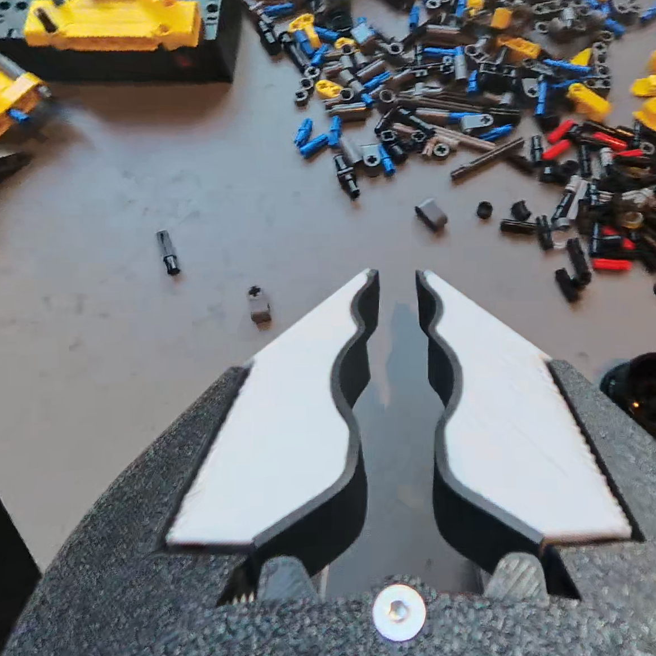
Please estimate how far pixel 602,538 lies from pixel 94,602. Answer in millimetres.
It's about 67 mm.
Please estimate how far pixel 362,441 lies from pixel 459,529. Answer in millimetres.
It's about 112 mm.
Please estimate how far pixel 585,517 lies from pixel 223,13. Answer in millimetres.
It's about 264 mm.
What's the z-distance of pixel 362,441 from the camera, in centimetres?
Estimated at 18.1 cm.
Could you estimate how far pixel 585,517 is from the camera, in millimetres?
The depth is 61 mm.
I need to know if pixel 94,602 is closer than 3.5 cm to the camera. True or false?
false
